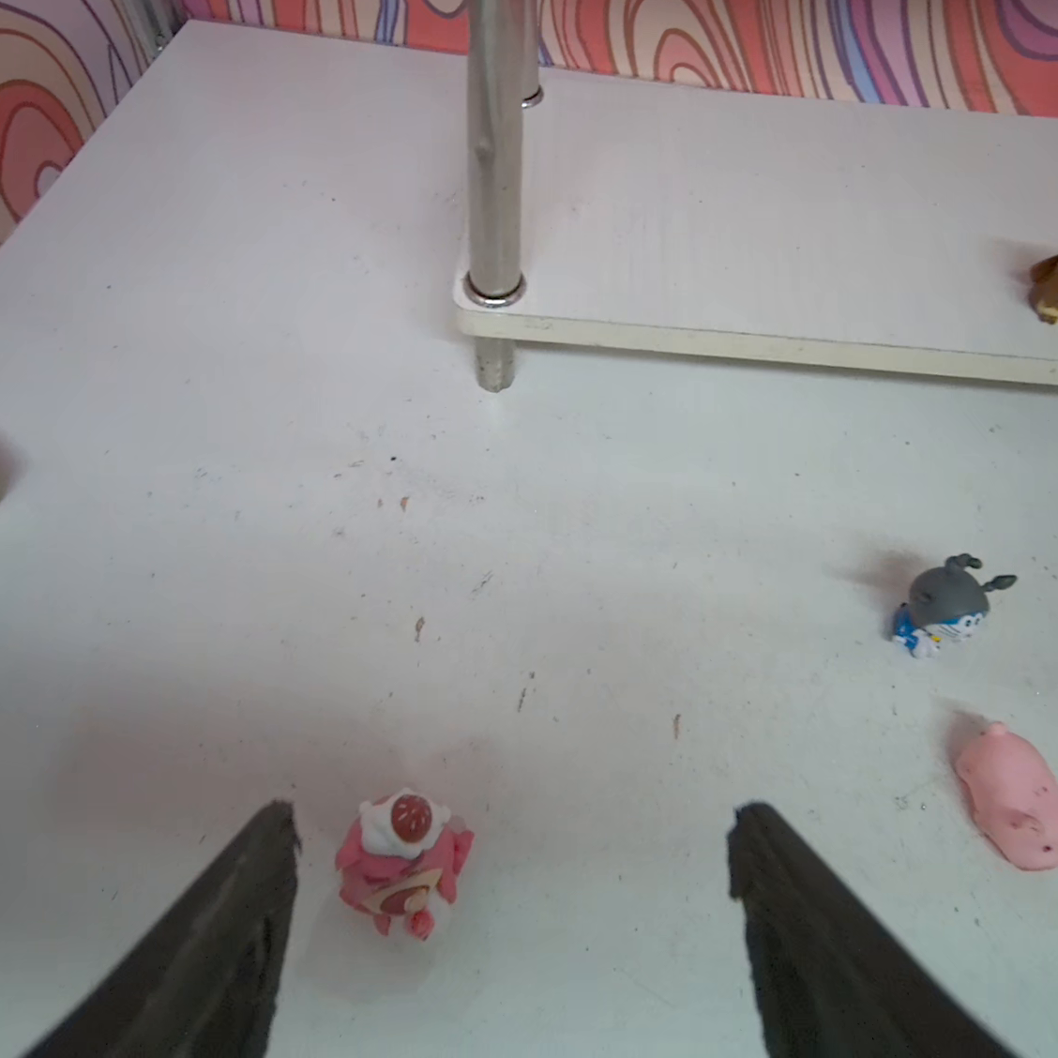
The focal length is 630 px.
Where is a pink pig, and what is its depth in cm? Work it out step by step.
Location: (1023, 813)
Edges: (985, 834), (1050, 769)
Span in pixels = sqrt((1050 - 985)^2 + (834 - 769)^2) = 92 px
True span ≈ 3.5 cm
Distance = focal length * true span / span in pixels = 630 * 3.5 / 92 = 24.0 cm
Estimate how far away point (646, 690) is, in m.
0.283
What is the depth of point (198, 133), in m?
0.475
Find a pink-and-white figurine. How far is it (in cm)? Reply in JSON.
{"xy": [404, 853], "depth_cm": 20.0}
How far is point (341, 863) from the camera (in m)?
0.203
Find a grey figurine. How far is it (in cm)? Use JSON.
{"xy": [942, 614], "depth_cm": 26.8}
